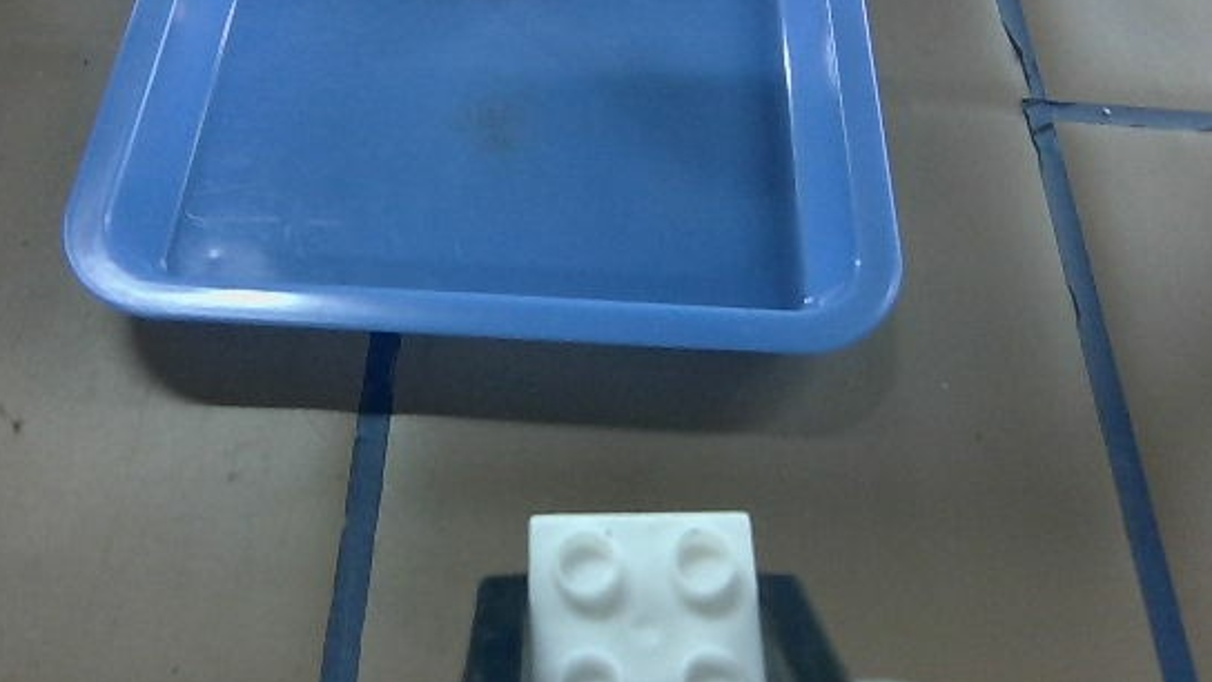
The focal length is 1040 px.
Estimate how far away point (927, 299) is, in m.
0.354
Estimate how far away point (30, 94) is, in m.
0.388
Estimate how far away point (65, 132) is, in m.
0.379
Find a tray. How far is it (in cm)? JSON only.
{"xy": [471, 306], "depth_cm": 31.3}
